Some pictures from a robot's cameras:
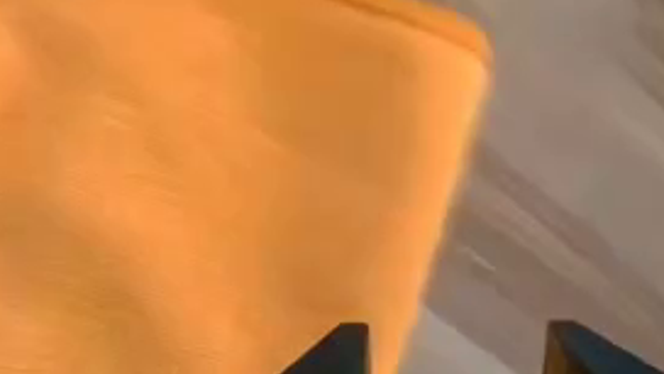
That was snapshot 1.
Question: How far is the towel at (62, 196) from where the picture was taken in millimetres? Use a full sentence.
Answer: From the lens, the towel at (62, 196) is about 205 mm away.

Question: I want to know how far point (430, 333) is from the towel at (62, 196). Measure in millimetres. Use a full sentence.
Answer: A straight line from point (430, 333) to the towel at (62, 196) would be 115 mm long.

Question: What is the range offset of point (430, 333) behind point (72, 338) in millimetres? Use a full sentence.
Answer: Point (430, 333) sits deeper in the scene than point (72, 338), by 41 mm.

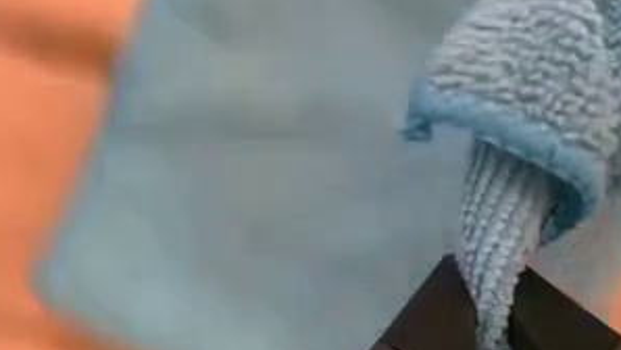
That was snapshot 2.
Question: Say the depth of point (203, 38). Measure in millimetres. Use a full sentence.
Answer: From the viewpoint of this photo, point (203, 38) is 222 mm away.

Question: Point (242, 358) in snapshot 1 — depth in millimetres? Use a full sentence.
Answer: Point (242, 358) in snapshot 1 has a depth from the camera of 213 mm.

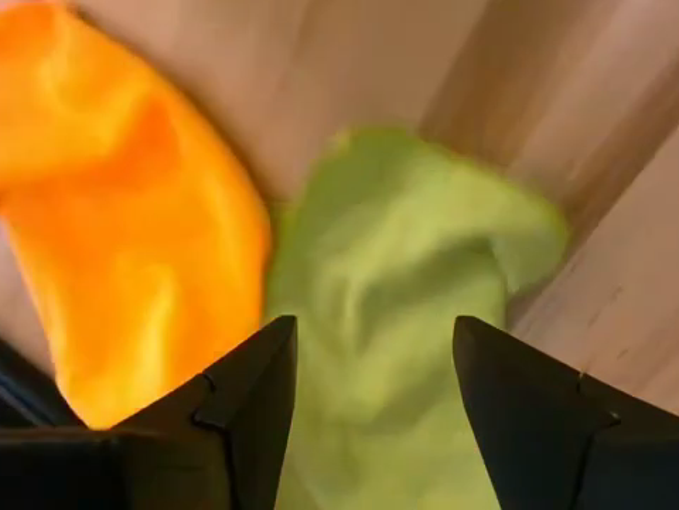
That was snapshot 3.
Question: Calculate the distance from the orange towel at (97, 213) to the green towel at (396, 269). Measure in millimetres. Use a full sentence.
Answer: The 3D distance between the orange towel at (97, 213) and the green towel at (396, 269) comes to 181 mm.

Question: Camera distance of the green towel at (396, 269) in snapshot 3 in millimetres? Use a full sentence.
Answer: From where the picture was taken, the green towel at (396, 269) in snapshot 3 is about 214 mm away.

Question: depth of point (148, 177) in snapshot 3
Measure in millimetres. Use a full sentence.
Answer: The camera sees point (148, 177) in snapshot 3 at a depth of 257 mm.

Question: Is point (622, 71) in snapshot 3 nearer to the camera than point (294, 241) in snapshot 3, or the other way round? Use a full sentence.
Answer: Of the two, point (294, 241) in snapshot 3 and point (622, 71) in snapshot 3, the one nearest the camera is point (622, 71) in snapshot 3.

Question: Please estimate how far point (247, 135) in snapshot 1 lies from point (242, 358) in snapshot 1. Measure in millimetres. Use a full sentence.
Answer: As the crow flies, point (247, 135) in snapshot 1 to point (242, 358) in snapshot 1 is 60 mm.

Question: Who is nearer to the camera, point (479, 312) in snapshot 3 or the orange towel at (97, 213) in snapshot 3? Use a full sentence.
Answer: Of point (479, 312) in snapshot 3 and the orange towel at (97, 213) in snapshot 3, the shallower in depth is point (479, 312) in snapshot 3.

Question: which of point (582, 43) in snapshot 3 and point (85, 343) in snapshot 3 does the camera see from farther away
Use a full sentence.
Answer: From the camera's viewpoint, the farther of point (582, 43) in snapshot 3 and point (85, 343) in snapshot 3 is point (85, 343) in snapshot 3.

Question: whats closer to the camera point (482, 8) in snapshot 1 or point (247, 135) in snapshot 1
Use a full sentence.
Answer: Of point (482, 8) in snapshot 1 and point (247, 135) in snapshot 1, the one in front from the camera's view is point (247, 135) in snapshot 1.

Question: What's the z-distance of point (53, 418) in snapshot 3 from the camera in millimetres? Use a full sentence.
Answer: Point (53, 418) in snapshot 3 lies at roughly 327 mm from the camera.

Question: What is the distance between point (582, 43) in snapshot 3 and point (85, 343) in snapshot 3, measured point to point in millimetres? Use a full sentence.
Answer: In the real scene, point (582, 43) in snapshot 3 and point (85, 343) in snapshot 3 are separated by 305 mm, point to point.

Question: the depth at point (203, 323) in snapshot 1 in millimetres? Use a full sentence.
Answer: Looking through the camera, point (203, 323) in snapshot 1 is about 211 mm away.

